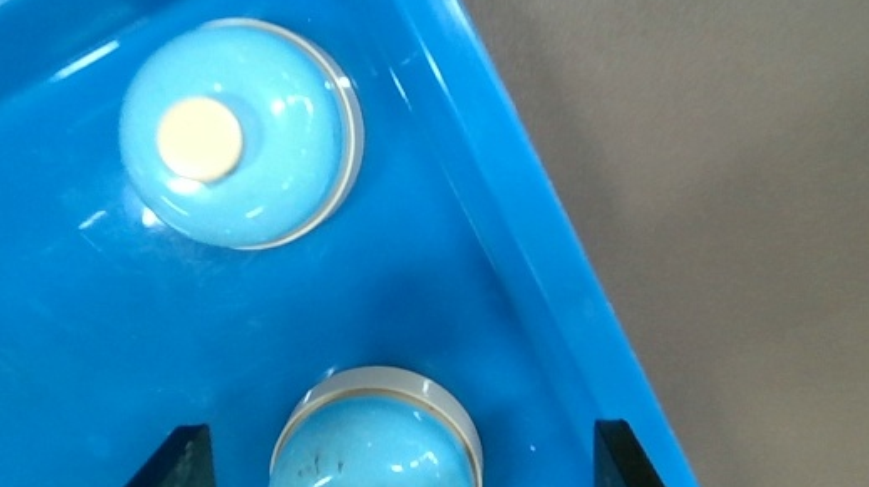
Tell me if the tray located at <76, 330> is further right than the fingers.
No
